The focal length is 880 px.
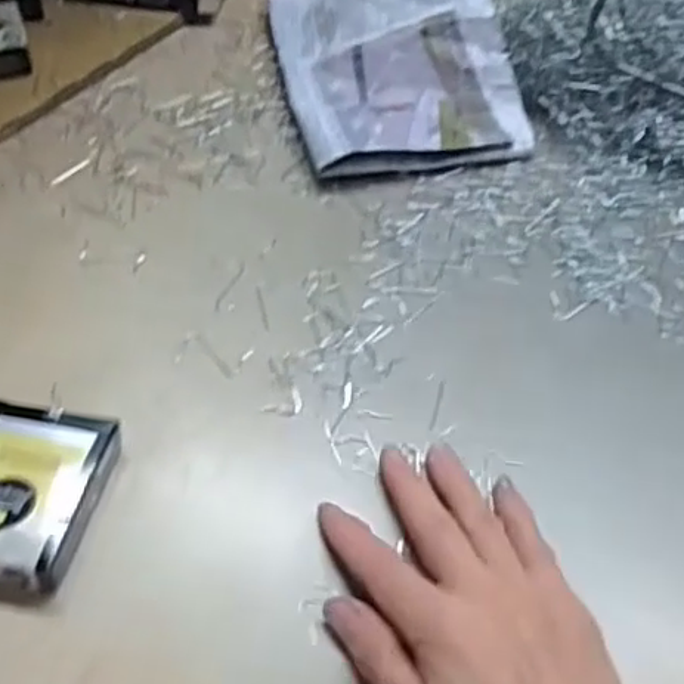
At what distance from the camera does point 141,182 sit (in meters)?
0.523

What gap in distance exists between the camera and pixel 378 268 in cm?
48.7

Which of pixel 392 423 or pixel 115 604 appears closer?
pixel 115 604

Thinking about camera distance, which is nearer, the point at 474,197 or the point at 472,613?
the point at 472,613

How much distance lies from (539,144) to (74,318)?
29.4cm

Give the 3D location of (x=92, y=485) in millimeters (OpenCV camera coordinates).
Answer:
(-107, 61, 399)

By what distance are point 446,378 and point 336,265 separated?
0.094 meters

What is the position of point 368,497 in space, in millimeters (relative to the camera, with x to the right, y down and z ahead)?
(12, 69, 402)

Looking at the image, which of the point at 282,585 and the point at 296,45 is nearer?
the point at 282,585

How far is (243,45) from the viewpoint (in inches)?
23.91

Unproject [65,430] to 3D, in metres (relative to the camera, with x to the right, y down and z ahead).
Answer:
(-0.121, 0.038, 0.403)

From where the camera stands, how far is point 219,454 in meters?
0.418

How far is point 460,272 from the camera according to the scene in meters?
0.487

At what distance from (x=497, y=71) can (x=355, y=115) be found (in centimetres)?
10.1

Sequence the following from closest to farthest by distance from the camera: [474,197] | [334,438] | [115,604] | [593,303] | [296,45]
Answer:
[115,604], [334,438], [593,303], [474,197], [296,45]

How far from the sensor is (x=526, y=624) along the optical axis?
13.44 inches

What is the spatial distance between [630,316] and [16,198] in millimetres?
351

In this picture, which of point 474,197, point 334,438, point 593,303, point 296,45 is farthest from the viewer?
point 296,45

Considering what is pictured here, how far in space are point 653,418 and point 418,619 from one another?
0.555 ft

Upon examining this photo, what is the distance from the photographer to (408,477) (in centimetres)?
40.2

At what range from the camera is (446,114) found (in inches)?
21.53

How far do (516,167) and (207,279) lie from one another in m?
0.202

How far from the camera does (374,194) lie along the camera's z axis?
1.713 feet
